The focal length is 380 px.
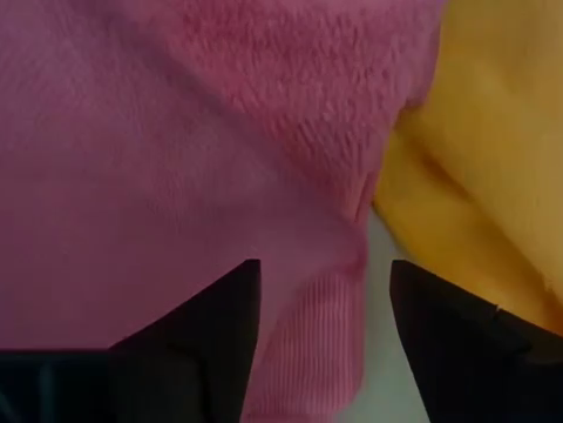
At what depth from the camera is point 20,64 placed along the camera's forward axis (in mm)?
142

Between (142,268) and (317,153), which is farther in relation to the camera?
(142,268)

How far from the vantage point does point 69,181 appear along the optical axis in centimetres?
14.2

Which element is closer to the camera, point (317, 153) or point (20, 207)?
point (317, 153)

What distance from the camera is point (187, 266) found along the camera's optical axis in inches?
5.49

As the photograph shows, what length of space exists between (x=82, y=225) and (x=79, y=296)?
1.02 inches

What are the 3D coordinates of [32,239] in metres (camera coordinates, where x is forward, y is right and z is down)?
(0.140, -0.090, 0.010)

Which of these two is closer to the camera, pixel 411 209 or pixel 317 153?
pixel 317 153

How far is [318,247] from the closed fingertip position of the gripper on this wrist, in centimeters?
2.3

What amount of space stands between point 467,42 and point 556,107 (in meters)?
0.039

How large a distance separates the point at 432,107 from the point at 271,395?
0.117m

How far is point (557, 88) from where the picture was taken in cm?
12.9

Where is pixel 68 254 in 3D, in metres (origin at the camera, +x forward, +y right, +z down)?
(0.140, -0.077, 0.016)

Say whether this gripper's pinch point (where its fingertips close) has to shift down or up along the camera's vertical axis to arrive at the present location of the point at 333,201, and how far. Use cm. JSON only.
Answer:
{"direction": "up", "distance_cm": 2.3}

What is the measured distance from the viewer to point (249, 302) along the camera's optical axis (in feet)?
0.289

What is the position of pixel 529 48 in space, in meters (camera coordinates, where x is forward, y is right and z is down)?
(0.133, 0.090, -0.059)

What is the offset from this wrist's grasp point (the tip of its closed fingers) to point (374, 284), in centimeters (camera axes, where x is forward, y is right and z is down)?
(3.0, 1.9, 0.7)

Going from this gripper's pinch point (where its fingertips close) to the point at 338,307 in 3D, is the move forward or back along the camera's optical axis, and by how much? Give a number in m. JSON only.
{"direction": "forward", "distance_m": 0.024}

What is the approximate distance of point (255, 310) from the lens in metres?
0.095

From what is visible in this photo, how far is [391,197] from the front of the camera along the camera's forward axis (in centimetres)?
14.0

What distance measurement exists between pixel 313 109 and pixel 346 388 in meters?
0.096

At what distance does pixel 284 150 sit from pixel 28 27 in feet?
0.352

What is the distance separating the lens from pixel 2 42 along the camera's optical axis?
0.467 ft

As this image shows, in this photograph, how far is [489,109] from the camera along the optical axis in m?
0.128

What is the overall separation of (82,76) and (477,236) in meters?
0.153
